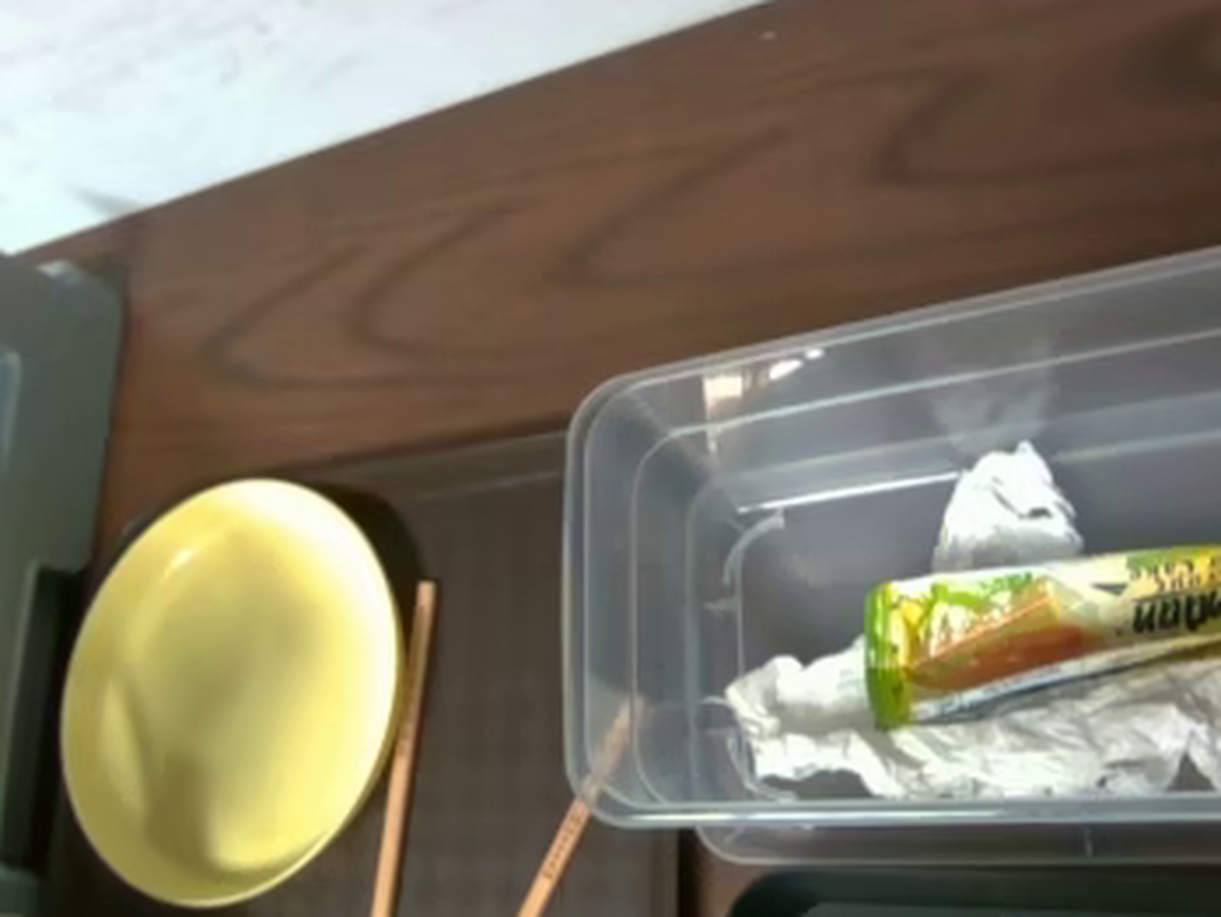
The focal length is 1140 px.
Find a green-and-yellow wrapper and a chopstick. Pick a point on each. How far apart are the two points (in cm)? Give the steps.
Green-and-yellow wrapper: at (1009, 631), depth ≈ 33.0 cm
Chopstick: at (425, 589), depth ≈ 47.0 cm
Gap in the image plane ≈ 17.9 cm
Depth gap = 47.0 - 33.0 = 14.0 cm
Straight-line distance = sqrt(gap in the image plane^2 + depth gap^2) = sqrt(17.9^2 + 14.0^2) = 22.7 cm
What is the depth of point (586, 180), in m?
0.488
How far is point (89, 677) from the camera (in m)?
0.536
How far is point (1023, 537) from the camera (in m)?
0.344
